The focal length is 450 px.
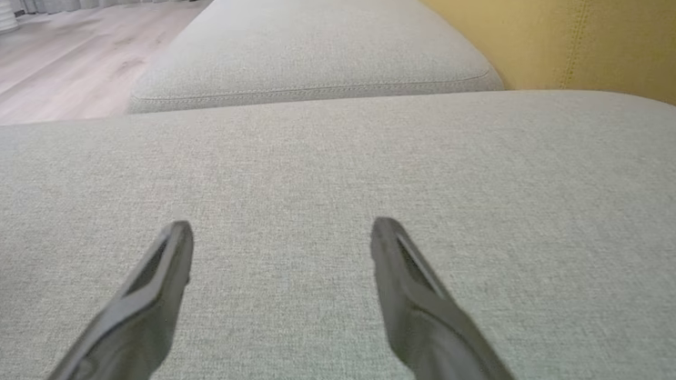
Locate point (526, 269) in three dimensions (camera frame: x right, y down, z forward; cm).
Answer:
(9.2, 4.0, 23.4)

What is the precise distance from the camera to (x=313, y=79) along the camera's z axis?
0.61 meters

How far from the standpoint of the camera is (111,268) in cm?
22.5

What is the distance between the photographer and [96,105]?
4.966ft

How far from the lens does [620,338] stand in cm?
20.3

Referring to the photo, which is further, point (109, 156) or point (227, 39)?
point (227, 39)

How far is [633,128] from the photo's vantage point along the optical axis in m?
0.39

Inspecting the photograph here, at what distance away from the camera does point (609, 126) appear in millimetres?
386

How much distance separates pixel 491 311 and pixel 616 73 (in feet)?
1.60

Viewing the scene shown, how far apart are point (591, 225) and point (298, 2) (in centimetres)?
83.5

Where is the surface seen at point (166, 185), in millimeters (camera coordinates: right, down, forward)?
(-117, -3, 293)

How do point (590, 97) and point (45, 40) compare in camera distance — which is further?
point (45, 40)

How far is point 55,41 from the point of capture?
2.45 metres

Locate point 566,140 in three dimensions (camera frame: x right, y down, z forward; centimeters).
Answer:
(16.7, -3.6, 35.6)

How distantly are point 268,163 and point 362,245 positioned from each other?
0.11 meters

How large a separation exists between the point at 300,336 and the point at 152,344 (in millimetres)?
127

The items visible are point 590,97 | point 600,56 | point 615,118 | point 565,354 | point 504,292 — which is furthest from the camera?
point 600,56

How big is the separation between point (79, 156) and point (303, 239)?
211mm

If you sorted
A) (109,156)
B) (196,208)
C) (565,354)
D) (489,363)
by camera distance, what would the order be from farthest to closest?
(109,156)
(196,208)
(565,354)
(489,363)

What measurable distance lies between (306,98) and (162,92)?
204 millimetres

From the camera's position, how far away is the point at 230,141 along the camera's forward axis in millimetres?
352

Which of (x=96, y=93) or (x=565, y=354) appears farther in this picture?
(x=96, y=93)

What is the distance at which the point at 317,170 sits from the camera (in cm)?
30.9
